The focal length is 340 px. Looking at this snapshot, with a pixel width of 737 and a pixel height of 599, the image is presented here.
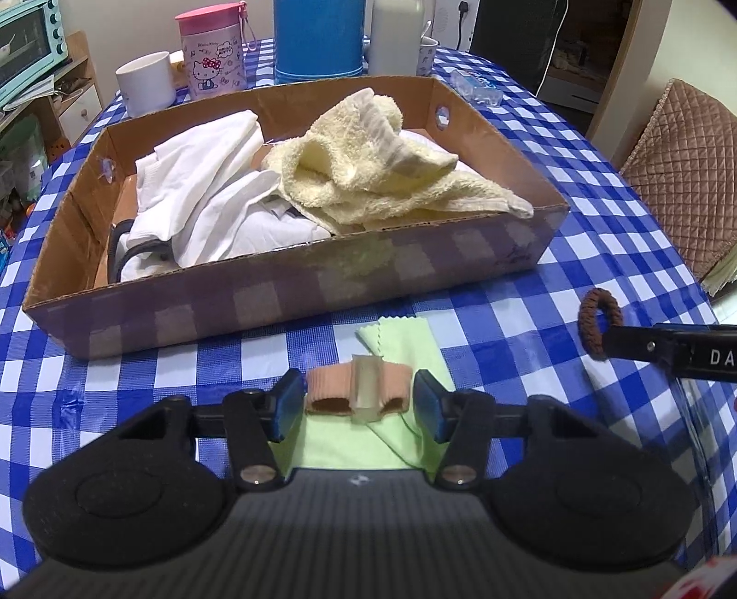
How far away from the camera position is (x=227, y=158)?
21.3 centimetres

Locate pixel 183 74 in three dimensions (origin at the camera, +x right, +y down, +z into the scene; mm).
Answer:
(-258, -319, 381)

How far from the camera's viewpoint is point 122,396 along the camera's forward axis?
0.163m

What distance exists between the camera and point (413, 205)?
0.617 feet

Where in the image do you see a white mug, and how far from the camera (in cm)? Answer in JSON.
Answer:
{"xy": [144, 83], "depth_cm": 32.7}

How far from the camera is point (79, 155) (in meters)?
0.308

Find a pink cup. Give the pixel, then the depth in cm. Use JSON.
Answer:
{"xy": [215, 50], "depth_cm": 33.5}

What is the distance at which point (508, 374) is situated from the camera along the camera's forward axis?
0.190 metres

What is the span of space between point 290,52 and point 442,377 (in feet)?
1.420

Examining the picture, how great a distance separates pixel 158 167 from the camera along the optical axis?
0.201 metres

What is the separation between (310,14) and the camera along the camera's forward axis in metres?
0.322

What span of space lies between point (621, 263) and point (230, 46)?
52.0 centimetres

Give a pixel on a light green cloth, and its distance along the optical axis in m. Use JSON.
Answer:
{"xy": [400, 341], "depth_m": 0.182}

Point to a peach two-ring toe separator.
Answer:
(332, 388)

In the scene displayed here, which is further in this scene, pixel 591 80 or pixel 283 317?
pixel 591 80

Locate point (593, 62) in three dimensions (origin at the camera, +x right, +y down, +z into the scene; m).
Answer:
(2.428, -2.372, 2.309)

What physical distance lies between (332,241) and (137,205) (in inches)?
8.76

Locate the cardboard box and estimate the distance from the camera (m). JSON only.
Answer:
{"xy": [295, 284], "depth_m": 0.171}

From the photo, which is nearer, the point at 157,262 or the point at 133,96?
the point at 157,262

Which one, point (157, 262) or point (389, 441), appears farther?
point (157, 262)

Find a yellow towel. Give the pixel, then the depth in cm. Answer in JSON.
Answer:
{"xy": [368, 155], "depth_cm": 18.6}

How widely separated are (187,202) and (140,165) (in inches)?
2.24

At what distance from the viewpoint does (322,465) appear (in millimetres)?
153
